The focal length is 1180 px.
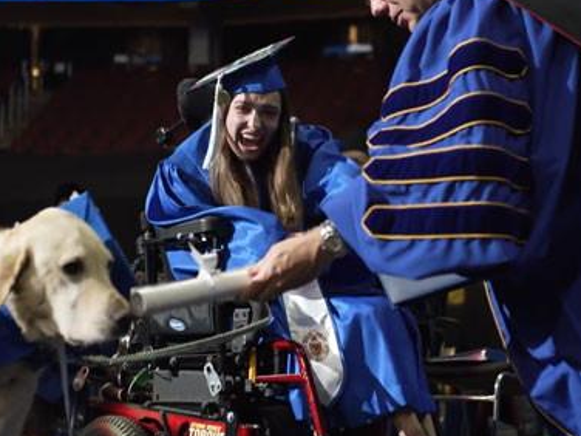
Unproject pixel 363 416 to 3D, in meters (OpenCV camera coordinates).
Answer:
(0.23, 0.62, 3.71)

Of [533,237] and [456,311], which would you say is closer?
[533,237]

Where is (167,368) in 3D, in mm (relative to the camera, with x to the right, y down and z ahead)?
(-455, 557, 4392)

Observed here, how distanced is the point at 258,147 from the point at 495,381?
5.04 ft

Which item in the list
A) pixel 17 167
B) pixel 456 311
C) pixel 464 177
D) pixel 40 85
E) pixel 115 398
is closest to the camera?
pixel 464 177

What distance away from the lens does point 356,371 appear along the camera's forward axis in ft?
12.3

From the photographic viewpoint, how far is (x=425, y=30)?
1941 mm

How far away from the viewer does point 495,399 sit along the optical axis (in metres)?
4.44

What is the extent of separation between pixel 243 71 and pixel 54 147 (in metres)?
16.9

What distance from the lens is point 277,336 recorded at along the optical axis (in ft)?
13.0

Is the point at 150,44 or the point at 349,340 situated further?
the point at 150,44

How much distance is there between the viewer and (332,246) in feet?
6.48

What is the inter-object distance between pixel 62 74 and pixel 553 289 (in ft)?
84.9

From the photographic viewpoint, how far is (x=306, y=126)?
4.59 m

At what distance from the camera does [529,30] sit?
187cm

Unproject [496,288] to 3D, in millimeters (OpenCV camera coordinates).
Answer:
(348, 119, 2004)

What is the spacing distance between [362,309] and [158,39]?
78.3ft

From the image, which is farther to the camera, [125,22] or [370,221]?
[125,22]

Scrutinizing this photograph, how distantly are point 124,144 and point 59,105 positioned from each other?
3.30 metres

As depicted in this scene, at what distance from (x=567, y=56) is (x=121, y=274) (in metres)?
1.83

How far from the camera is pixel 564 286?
6.22 feet

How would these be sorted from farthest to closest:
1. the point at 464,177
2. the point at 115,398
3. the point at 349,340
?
1. the point at 115,398
2. the point at 349,340
3. the point at 464,177

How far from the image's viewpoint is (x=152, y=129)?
67.3ft
